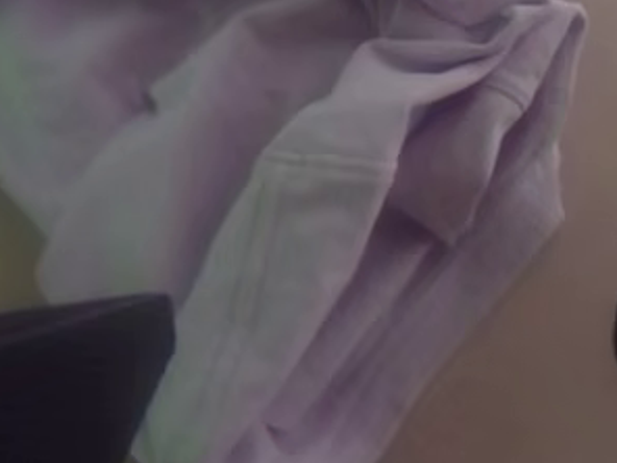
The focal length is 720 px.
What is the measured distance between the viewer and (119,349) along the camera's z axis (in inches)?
3.71

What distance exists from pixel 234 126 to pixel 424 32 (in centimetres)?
7.0

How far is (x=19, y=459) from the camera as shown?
7.3 cm

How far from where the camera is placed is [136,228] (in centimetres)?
21.6

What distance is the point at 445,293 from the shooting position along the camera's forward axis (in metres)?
0.277

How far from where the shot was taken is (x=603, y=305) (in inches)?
10.93

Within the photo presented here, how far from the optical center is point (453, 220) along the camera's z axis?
10.24 inches

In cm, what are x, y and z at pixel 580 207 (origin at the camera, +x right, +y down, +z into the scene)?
(11.5, -0.9, 28.9)

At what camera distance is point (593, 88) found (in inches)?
11.87

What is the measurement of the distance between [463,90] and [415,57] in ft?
0.065

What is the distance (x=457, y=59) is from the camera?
224 mm

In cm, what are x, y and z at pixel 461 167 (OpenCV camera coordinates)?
(5.1, -2.1, 23.5)

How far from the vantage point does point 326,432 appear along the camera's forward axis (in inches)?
10.13

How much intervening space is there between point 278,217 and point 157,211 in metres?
0.037

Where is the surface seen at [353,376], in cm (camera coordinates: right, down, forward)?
(1.6, 5.4, 26.3)

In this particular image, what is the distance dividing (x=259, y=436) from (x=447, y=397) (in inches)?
3.34

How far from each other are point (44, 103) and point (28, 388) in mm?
238
